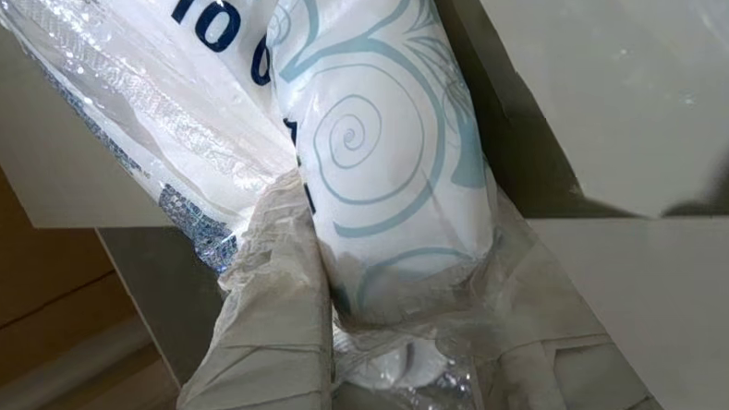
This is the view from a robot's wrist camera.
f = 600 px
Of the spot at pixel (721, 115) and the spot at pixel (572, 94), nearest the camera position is the spot at pixel (721, 115).
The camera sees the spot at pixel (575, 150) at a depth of 27 centimetres.
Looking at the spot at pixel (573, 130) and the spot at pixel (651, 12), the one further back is the spot at pixel (573, 130).
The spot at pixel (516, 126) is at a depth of 28 centimetres.
